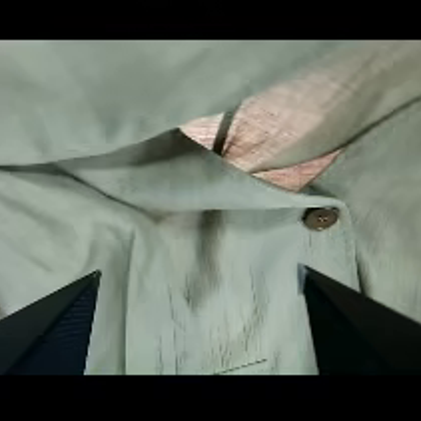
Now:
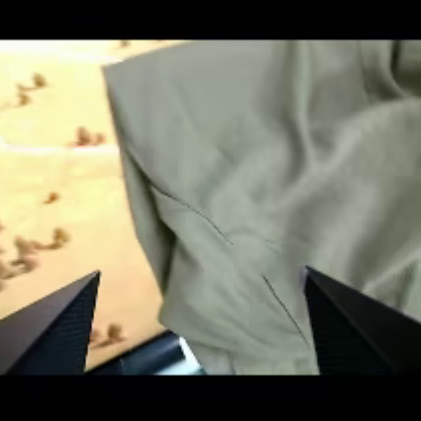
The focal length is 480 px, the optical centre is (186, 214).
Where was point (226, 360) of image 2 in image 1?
out of view
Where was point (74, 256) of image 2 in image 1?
out of view
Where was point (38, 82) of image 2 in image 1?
out of view
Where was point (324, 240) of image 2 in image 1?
out of view
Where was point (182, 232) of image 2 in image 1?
out of view
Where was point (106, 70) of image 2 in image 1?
out of view
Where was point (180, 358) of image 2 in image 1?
out of view
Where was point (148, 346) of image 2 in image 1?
out of view
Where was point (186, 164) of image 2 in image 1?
out of view
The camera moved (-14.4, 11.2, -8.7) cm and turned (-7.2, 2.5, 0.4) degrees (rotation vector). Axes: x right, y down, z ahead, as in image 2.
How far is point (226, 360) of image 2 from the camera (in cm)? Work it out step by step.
Match in image 1: out of view, so can't triangulate
Estimated depth ≈ 39.0 cm
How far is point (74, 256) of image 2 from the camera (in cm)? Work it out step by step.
Match in image 1: out of view, so can't triangulate
Estimated depth ≈ 35.9 cm
